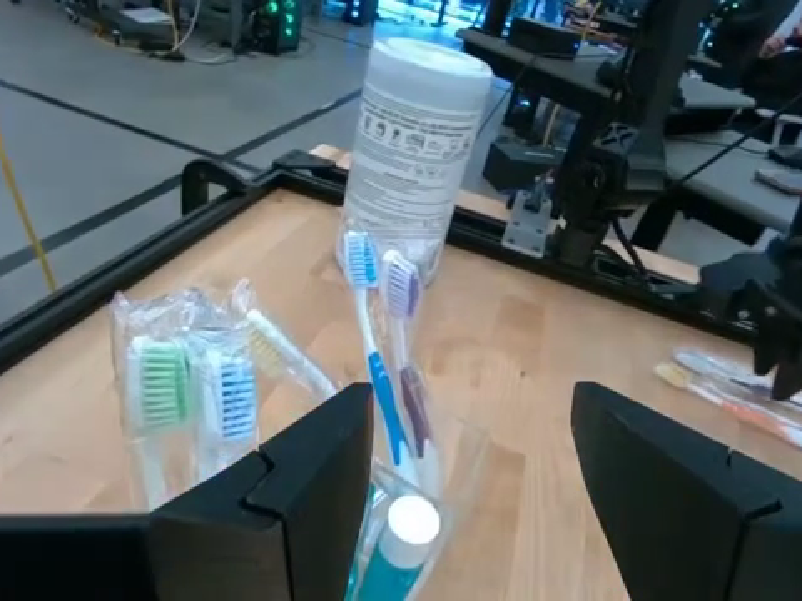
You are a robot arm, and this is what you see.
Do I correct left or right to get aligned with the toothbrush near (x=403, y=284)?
left
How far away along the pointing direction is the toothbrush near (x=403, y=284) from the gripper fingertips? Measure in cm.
Around 11.3 centimeters forward.
